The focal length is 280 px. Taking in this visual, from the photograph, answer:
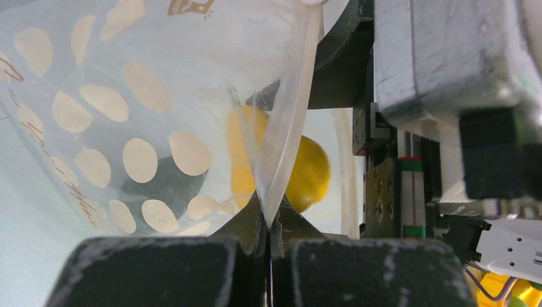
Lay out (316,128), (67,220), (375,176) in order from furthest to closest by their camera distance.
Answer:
(316,128), (67,220), (375,176)

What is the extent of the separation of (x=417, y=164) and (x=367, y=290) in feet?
0.270

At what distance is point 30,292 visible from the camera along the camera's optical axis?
0.247 meters

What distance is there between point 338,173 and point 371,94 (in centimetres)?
29.0

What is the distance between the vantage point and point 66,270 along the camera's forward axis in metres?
0.032

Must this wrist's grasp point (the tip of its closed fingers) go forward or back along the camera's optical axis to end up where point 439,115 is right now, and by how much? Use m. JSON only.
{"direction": "back", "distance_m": 0.094}

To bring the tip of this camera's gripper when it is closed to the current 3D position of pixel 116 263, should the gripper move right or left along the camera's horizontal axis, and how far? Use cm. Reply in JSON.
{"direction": "left", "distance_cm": 1.7}

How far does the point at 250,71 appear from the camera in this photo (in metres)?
0.313

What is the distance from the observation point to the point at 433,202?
0.323ft

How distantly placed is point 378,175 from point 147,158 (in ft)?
0.766

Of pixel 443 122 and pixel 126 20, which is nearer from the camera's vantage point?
pixel 443 122

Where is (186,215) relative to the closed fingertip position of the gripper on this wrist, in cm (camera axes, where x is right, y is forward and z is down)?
(-9.1, 14.7, 4.7)

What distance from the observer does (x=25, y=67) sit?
232mm

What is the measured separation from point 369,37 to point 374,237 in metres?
0.089

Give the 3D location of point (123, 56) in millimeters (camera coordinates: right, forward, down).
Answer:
(-145, 263, -94)

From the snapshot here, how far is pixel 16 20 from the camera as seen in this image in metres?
0.224

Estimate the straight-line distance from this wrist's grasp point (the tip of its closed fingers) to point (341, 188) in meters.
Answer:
0.302

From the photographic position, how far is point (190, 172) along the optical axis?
292mm

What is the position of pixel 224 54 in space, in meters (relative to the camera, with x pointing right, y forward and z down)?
(-0.053, 0.300, -0.108)

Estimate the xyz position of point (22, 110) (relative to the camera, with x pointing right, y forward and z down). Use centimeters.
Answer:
(-21.5, 23.4, -3.7)

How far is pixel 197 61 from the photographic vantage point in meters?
0.290

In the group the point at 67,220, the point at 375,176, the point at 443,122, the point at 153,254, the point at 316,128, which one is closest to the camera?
the point at 153,254

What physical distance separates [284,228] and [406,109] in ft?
0.164

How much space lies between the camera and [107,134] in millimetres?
265

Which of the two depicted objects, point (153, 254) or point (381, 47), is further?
point (381, 47)

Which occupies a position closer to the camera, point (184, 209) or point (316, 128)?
point (184, 209)

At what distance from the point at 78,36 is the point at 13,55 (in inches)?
1.99
